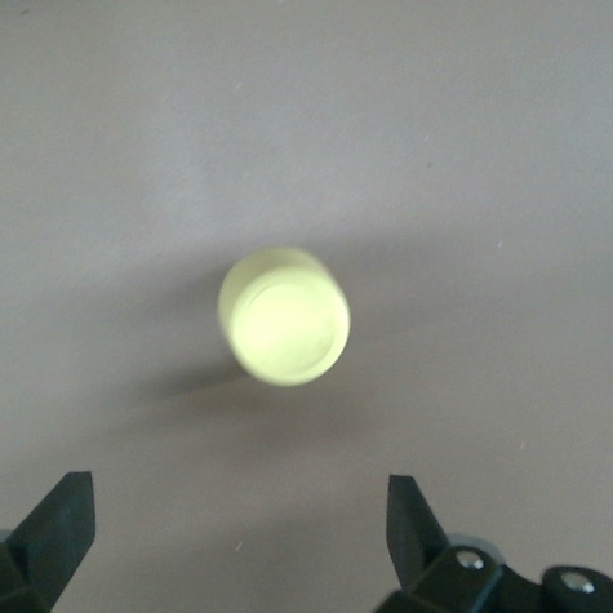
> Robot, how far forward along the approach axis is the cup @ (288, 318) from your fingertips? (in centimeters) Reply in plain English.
Only counting the approach direction, the cup @ (288, 318) is forward of the fingertip plane by 7.9 cm.
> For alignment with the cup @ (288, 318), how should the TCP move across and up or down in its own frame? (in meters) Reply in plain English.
To center the cup @ (288, 318) on the tool axis, the gripper moves 0.016 m to the right and 0.045 m up.
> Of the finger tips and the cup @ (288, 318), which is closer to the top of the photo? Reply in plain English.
The cup @ (288, 318) is nearer the top of the photo than the finger tips.
